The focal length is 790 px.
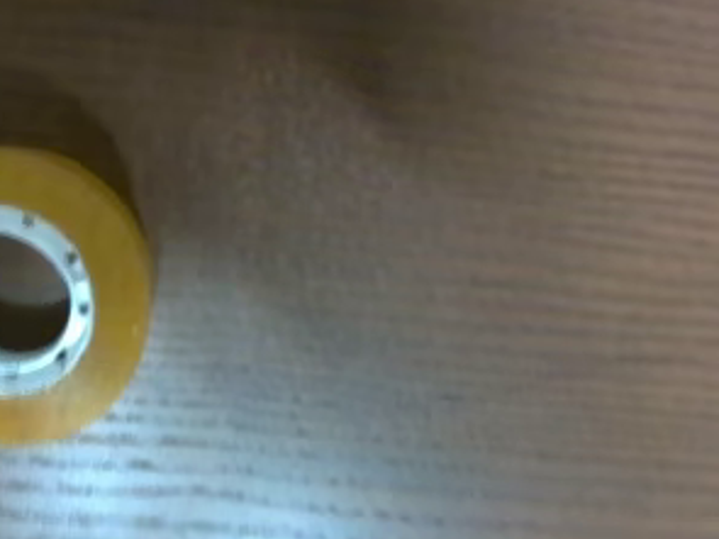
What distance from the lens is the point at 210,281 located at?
160 millimetres

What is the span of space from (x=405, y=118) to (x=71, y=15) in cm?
6.7

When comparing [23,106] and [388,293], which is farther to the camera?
[388,293]

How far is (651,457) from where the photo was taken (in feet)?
0.62

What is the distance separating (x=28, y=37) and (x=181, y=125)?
3.3 cm

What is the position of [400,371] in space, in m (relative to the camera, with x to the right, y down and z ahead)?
(0.008, 0.022, 0.173)

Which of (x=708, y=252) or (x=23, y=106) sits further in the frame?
(x=708, y=252)

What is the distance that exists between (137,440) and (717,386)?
13.1 cm

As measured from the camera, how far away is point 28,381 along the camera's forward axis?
138mm

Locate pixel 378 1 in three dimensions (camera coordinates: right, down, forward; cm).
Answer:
(0.3, -5.1, 15.8)

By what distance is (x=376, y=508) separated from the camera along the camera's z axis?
0.581 feet

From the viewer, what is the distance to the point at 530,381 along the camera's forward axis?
7.08 inches

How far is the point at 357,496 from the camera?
17.5cm

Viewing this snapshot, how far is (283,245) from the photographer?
0.16 m

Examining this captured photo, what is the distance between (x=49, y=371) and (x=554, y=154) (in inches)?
4.32

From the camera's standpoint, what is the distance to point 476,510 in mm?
183

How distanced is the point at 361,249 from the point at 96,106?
0.06m

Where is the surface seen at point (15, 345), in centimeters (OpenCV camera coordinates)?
(-7.0, 1.5, 15.2)

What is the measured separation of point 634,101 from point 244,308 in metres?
0.09

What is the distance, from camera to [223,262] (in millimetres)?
160

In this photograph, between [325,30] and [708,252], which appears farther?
[708,252]
